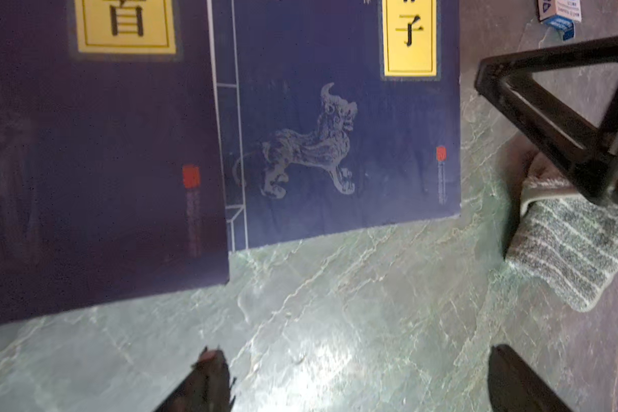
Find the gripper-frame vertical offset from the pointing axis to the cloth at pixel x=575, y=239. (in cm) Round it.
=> down 7
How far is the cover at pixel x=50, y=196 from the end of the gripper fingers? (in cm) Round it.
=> 11
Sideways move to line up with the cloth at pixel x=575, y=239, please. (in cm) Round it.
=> right 16
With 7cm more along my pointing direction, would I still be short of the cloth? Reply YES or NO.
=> YES.
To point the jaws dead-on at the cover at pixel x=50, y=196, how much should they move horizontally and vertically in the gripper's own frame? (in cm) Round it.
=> left 10 and up 3
